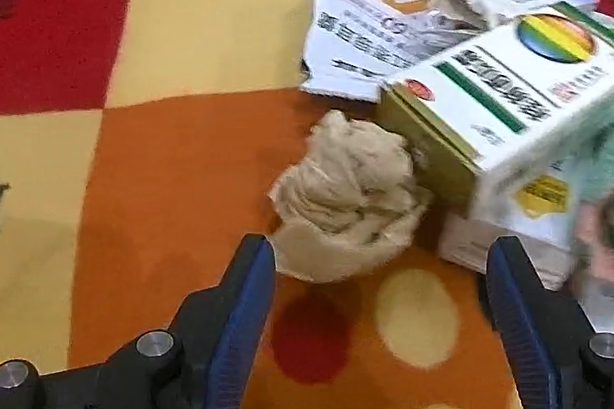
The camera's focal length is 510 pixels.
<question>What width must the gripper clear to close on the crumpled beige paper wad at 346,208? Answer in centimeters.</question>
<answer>4.9 centimeters.</answer>
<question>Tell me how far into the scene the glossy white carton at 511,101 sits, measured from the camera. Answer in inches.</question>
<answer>6.5 inches.</answer>
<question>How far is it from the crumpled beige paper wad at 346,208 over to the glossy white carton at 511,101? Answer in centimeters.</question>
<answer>6.4 centimeters.</answer>
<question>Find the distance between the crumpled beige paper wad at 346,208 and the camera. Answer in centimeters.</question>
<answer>16.1 centimeters.</answer>
